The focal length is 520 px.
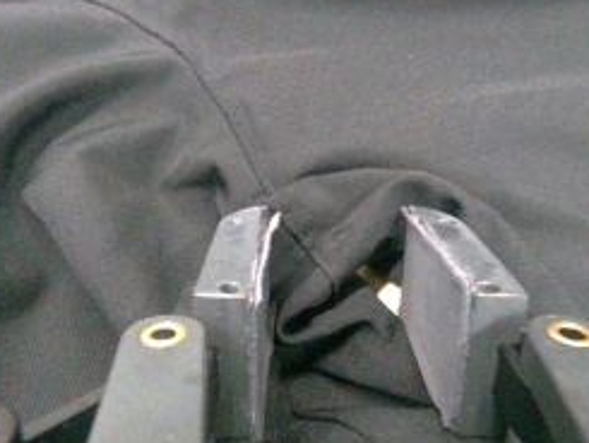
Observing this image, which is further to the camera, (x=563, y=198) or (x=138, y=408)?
(x=563, y=198)

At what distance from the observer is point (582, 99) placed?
145 millimetres

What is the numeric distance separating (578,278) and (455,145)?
4.4 centimetres

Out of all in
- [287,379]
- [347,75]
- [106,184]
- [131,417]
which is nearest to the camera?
[131,417]

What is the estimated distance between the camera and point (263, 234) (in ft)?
0.311

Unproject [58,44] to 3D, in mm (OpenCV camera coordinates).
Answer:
(-70, -53, 152)

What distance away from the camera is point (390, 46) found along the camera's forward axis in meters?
0.163

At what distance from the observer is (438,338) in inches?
3.27

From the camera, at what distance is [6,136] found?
12.3 centimetres

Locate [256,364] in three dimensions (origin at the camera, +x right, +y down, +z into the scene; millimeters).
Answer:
(-6, 21, 76)

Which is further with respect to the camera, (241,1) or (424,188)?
(241,1)

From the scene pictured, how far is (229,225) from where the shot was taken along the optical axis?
0.320 feet

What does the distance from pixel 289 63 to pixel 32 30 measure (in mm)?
77

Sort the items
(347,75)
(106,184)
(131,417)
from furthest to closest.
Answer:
(347,75) → (106,184) → (131,417)

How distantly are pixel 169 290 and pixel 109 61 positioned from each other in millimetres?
74

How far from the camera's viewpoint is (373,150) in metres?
0.130

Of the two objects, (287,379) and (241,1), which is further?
(241,1)

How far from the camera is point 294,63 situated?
6.10 inches

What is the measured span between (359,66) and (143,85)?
6.4cm

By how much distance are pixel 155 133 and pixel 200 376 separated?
0.290 ft

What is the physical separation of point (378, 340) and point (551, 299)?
0.034 m

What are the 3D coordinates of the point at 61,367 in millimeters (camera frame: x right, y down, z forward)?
(-43, 27, 94)

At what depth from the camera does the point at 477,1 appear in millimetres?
171
